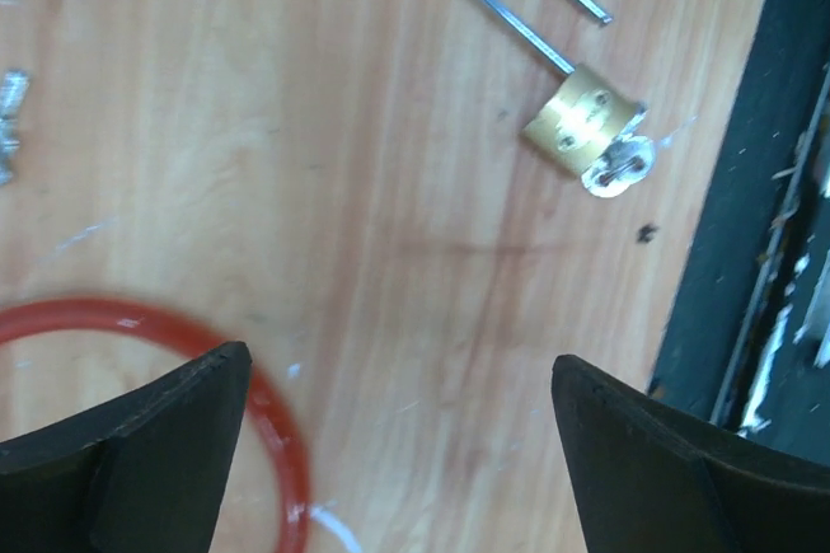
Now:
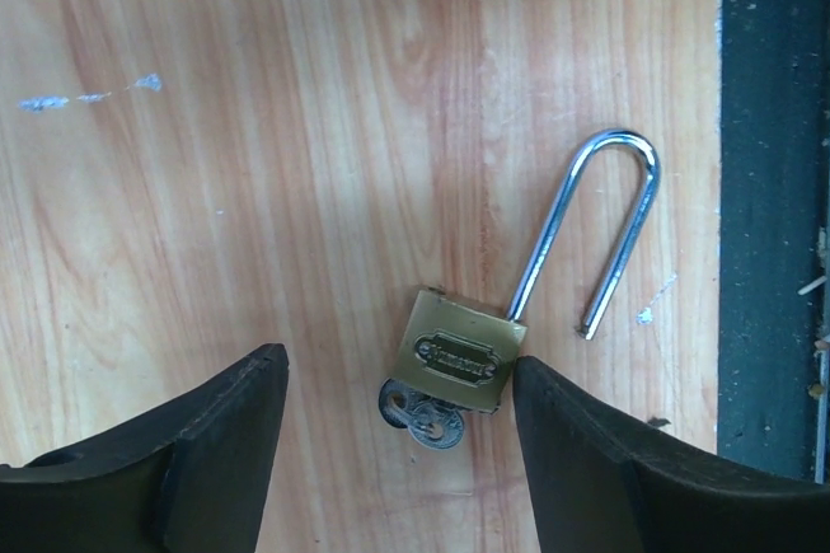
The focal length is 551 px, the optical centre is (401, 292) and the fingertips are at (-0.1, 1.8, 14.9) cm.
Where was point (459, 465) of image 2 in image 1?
[489, 227]
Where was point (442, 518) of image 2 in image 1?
[465, 268]
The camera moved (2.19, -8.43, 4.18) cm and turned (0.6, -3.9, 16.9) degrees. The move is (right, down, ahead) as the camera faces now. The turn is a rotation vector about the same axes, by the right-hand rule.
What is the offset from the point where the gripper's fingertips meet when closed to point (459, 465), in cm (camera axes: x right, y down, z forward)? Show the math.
Match in image 1: (489, 227)
Lens distortion: small
Corrected for the turn = (489, 227) rotated by (-0.6, 3.9, -16.9) degrees = (505, 203)
Disparity in y = 203 - 465 = -262 px
Pixels from centre = 203 - 292 = -89 px
Depth = (focal length * move down - pixels from centre * move ahead) / disparity = (551 * (-8.43) - (-89) * 4.18) / (-262) = (-4644.93 - (-372.02)) / (-262) = -4272.91 / (-262) = 16.3 cm
Right of the camera = (x - centre x) * depth / focal length = (459 - 401) * 16.3 / 551 = 1.7 cm
Down from the camera = (y - centre y) * depth / focal length = (465 - 292) * 16.3 / 551 = 5.1 cm
Offset = (right, down, depth) - fingertips = (1.7, 5.1, 16.3) - (-0.1, 1.8, 14.9) = (1.8, 3.3, 1.4) cm
Between the fingers? no
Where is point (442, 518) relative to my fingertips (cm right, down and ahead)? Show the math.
Match in image 1: (465, 268)
Lens distortion: small
Corrected for the turn = (465, 268) rotated by (-0.6, 3.9, -16.9) degrees = (494, 250)
Disparity in y = 250 - 518 = -268 px
Pixels from centre = 250 - 292 = -42 px
Depth = (focal length * move down - pixels from centre * move ahead) / disparity = (551 * (-8.43) - (-42) * 4.18) / (-268) = (-4644.93 - (-175.56)) / (-268) = -4469.37 / (-268) = 16.7 cm
Right of the camera = (x - centre x) * depth / focal length = (442 - 401) * 16.7 / 551 = 1.2 cm
Down from the camera = (y - centre y) * depth / focal length = (518 - 292) * 16.7 / 551 = 6.8 cm
Offset = (right, down, depth) - fingertips = (1.2, 6.8, 16.7) - (-0.1, 1.8, 14.9) = (1.3, 5.0, 1.8) cm
Between the fingers? no
